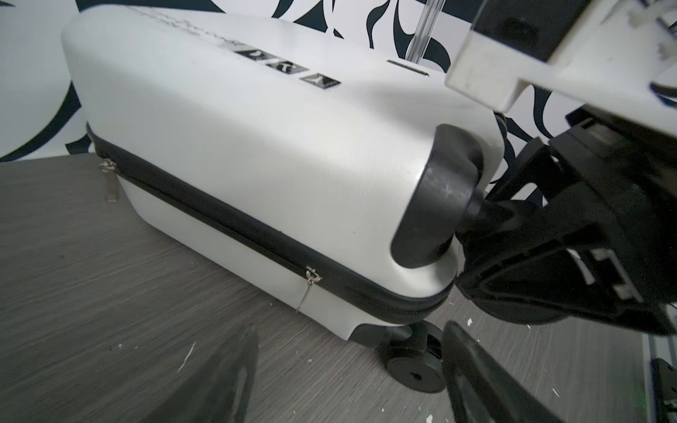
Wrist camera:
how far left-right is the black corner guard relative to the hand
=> right: 4.7 centimetres
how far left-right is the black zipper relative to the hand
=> left: 9.8 centimetres
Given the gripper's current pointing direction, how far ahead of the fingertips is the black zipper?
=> ~10.4 centimetres
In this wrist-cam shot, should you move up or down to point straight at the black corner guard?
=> up
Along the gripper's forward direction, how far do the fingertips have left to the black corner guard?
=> ~4.8 centimetres
